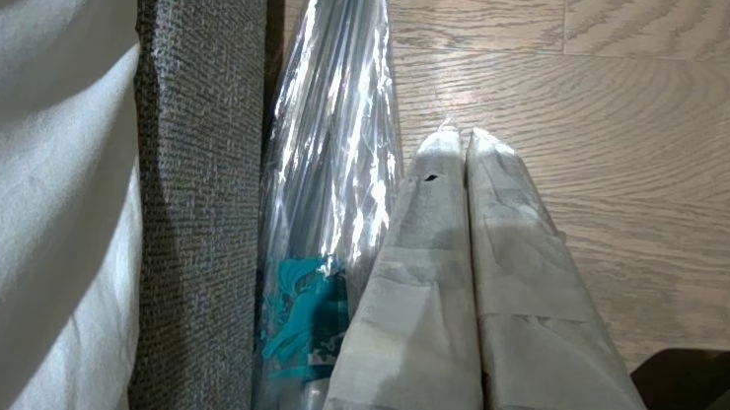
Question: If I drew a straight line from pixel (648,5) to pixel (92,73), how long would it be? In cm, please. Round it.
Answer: ~52 centimetres

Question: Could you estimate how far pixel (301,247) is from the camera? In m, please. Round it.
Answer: About 0.53 metres.

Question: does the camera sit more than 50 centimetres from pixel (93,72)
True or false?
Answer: False

